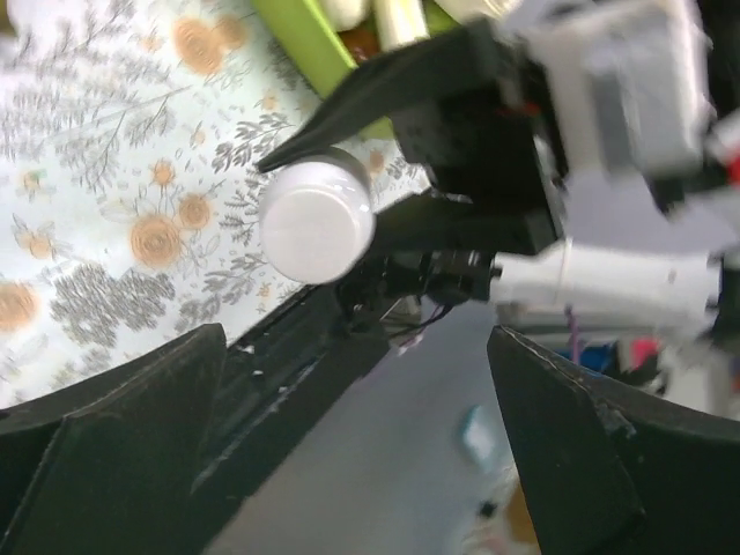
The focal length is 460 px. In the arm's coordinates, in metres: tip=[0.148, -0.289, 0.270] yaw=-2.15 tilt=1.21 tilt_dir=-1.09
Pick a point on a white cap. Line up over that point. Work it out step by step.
White cap: at (317, 219)
Where the gripper would land: (66, 323)
Gap right in the image ≈ 0.006 m
Gap up in the image ≈ 0.043 m
Image right, in the arm's axes = (cos(yaw), sin(yaw)) = (cos(-2.15), sin(-2.15)) = (-0.547, -0.837)
Image up, in the arm's axes = (-sin(yaw), cos(yaw)) = (0.837, -0.547)
Move = gap right · image right + gap up · image up = 0.006 · (-0.547, -0.837) + 0.043 · (0.837, -0.547) = (0.033, -0.029) m
Goal = tip + move = (0.148, -0.289) + (0.033, -0.029) = (0.181, -0.318) m
Length of the move = √(0.033² + (-0.029)²) = 0.044 m
Lined up before moving (within 0.02 m)? 0.044 ≥ 0.02, so no
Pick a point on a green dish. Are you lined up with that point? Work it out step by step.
Green dish: at (298, 26)
Where the gripper would land: (66, 323)
Gap right in the image ≈ 0.147 m
Gap up in the image ≈ 0.262 m
Image right, in the arm's axes = (cos(yaw), sin(yaw)) = (cos(-2.15), sin(-2.15)) = (-0.547, -0.837)
Image up, in the arm's axes = (-sin(yaw), cos(yaw)) = (0.837, -0.547)
Move = gap right · image right + gap up · image up = 0.147 · (-0.547, -0.837) + 0.262 · (0.837, -0.547) = (0.139, -0.266) m
Goal = tip + move = (0.148, -0.289) + (0.139, -0.266) = (0.287, -0.555) m
Length of the move = √(0.139² + (-0.266)²) = 0.300 m
Lined up (within 0.02 m)? 0.300 ≥ 0.02, so no
